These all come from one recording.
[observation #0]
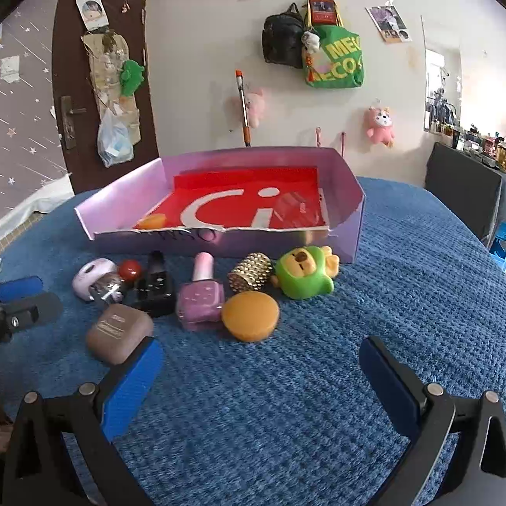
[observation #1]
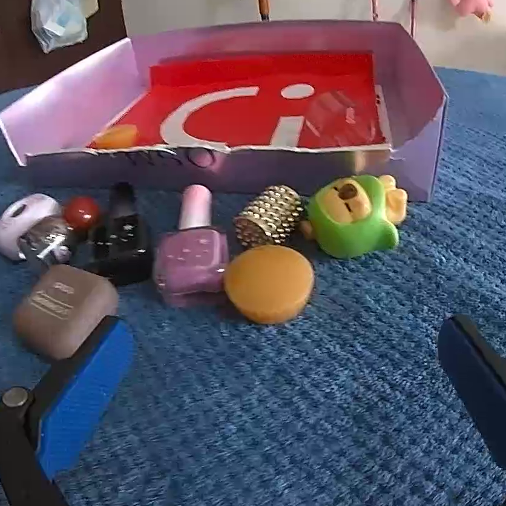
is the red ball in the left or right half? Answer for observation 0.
left
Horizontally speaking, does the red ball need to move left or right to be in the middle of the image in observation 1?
right
